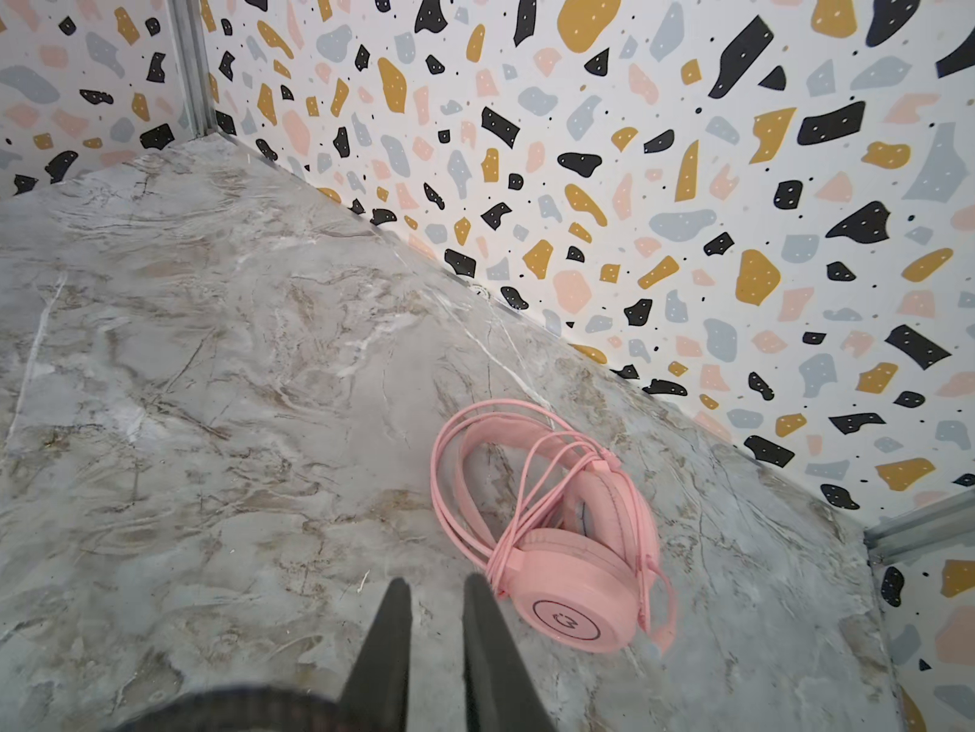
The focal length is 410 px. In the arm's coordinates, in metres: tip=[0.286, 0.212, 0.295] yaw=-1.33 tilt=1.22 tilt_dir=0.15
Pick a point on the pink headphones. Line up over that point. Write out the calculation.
Pink headphones: at (575, 573)
Spot straight below the gripper: (350, 712)
Offset right in the picture ~ 0.148 m
Offset up in the picture ~ 0.069 m
Picture right, in the arm's axes = (cos(yaw), sin(yaw)) = (cos(-1.33), sin(-1.33)) = (0.238, -0.971)
Picture up, in the arm's axes = (-sin(yaw), cos(yaw)) = (0.971, 0.238)
Move = offset right * picture right + offset up * picture up = 0.148 * (0.238, -0.971) + 0.069 * (0.971, 0.238) = (0.102, -0.127) m
Target = tip + move = (0.286, 0.212) + (0.102, -0.127) = (0.388, 0.085) m
Distance to move = sqrt(0.102**2 + (-0.127)**2) = 0.163 m
Lined up to begin with (within 0.02 m)? 0.163 >= 0.02, so no
